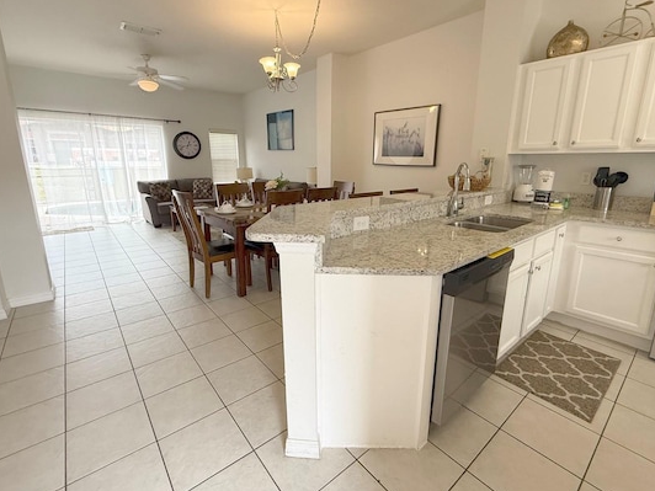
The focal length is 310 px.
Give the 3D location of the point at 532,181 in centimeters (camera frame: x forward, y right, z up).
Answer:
(290, 193, 61)

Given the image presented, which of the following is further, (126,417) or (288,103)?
(288,103)

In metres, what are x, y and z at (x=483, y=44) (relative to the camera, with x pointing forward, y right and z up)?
(2.70, 1.39, 1.80)

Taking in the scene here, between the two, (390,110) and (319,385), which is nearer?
(319,385)

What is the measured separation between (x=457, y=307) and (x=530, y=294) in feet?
3.42

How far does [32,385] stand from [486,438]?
97.5 inches

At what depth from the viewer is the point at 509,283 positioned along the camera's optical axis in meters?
1.72

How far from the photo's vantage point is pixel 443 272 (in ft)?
3.98

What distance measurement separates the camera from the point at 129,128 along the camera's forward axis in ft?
19.8

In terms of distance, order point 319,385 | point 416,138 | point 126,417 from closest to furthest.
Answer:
point 319,385 < point 126,417 < point 416,138

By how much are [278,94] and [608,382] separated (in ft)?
20.3

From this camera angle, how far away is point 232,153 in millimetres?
7473

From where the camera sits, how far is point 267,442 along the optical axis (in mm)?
1504

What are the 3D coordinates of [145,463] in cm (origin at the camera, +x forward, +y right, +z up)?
(141, -78, -94)

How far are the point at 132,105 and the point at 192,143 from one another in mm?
1256

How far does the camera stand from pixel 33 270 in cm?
284

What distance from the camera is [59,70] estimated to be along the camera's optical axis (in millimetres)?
5202

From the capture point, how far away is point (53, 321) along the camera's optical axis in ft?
8.43

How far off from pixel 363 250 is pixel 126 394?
5.14 ft

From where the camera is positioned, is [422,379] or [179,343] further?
[179,343]

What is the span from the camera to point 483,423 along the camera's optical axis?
1592mm

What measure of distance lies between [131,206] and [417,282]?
6765mm

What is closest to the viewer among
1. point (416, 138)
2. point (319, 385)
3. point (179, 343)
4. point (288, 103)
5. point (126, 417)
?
point (319, 385)
